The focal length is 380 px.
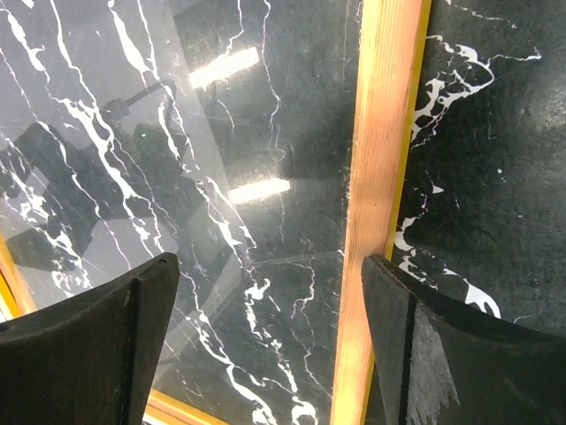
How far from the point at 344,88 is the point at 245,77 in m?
0.042

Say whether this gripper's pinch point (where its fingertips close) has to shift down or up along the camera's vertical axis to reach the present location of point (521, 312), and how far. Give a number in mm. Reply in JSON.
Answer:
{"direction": "down", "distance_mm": 22}

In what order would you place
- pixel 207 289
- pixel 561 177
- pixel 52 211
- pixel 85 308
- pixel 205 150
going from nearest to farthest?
pixel 85 308, pixel 561 177, pixel 205 150, pixel 207 289, pixel 52 211

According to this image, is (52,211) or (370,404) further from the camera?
(52,211)

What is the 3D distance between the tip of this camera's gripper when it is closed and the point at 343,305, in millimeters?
56

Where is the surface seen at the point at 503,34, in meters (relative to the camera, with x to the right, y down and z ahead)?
(0.067, -0.054, 0.114)

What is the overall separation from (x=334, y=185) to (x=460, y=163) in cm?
5.0

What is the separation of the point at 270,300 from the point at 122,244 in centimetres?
10.8

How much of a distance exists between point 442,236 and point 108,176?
18.5cm

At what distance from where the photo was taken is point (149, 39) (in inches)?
6.64

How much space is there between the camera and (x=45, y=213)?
0.276 metres

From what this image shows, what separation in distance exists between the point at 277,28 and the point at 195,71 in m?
0.043

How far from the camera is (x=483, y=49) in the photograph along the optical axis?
11.8cm

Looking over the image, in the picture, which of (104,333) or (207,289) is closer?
(104,333)

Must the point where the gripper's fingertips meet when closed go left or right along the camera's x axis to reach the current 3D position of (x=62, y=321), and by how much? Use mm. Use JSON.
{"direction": "left", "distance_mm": 40}

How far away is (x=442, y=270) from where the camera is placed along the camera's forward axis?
162 millimetres

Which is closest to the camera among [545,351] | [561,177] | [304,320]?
[545,351]

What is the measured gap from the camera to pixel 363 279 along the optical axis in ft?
0.479

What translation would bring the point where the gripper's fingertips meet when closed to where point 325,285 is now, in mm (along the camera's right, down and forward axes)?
(27, 18, 45)

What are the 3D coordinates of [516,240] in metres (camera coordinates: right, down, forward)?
(0.088, 0.011, 0.142)

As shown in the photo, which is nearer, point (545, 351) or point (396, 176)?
point (545, 351)

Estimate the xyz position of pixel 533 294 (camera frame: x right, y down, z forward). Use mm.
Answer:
(100, 33, 149)

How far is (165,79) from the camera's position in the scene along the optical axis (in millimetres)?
175

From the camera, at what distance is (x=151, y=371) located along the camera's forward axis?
120mm

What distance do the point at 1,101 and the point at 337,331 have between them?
243mm

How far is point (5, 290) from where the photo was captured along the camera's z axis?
342mm

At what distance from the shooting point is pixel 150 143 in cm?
19.9
